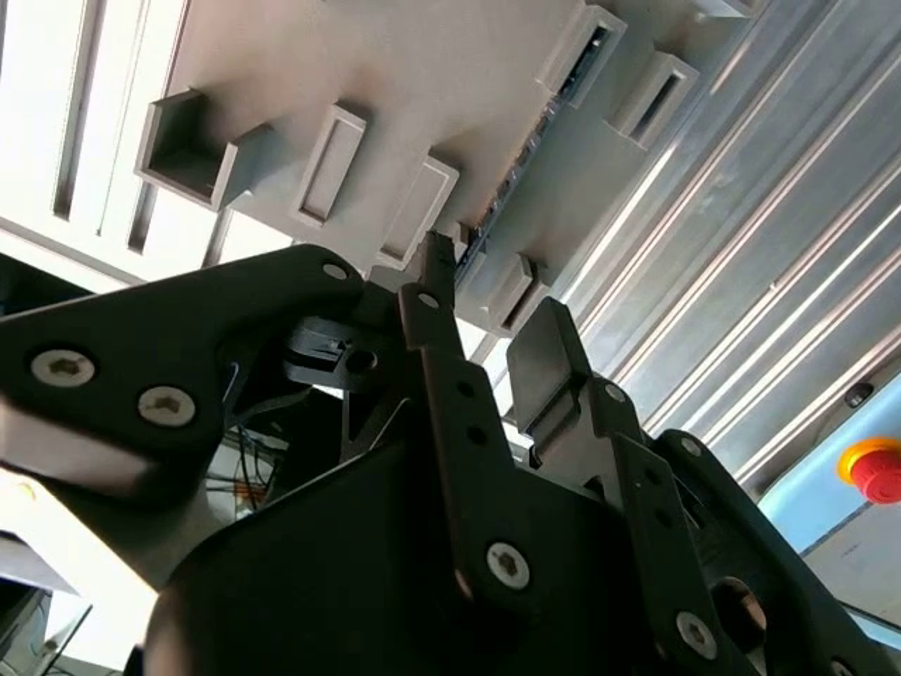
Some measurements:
The overall length of the grey holder block at (342, 133) works out to 5.8 cm.
A grasp on the grey holder block at (342, 133) requires a jaw opening of about 1.8 cm.
